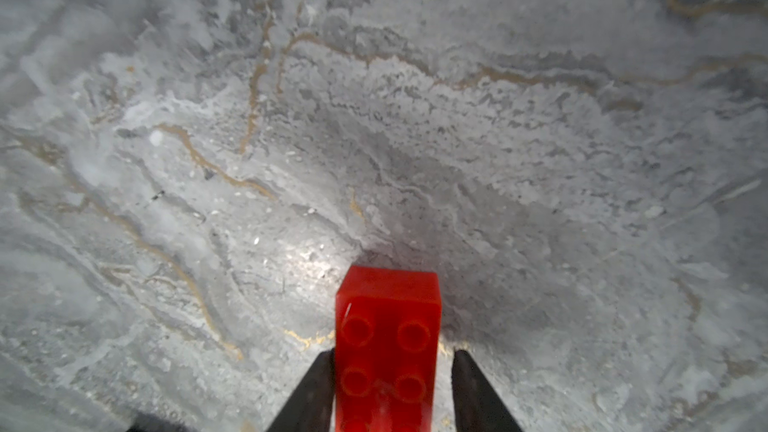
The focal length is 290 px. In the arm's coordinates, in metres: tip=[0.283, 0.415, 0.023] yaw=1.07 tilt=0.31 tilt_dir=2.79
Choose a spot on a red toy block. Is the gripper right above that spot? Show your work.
Red toy block: at (387, 302)
Going straight down, the gripper lands at: (397, 368)
Error right in the picture ≈ -0.003 m
Error up in the picture ≈ 0.027 m
Picture right, in the arm's axes = (cos(yaw), sin(yaw)) = (cos(1.07), sin(1.07)) = (0.480, 0.877)
Picture up, in the arm's axes = (-sin(yaw), cos(yaw)) = (-0.877, 0.480)
Move = error right * picture right + error up * picture up = -0.003 * (0.480, 0.877) + 0.027 * (-0.877, 0.480) = (-0.025, 0.010) m
Goal = tip + move = (0.283, 0.415) + (-0.025, 0.010) = (0.258, 0.425) m
Length of the move = sqrt((-0.025)^2 + 0.010^2) = 0.027 m
Lined up (within 0.02 m)? 0.027 >= 0.02, so no
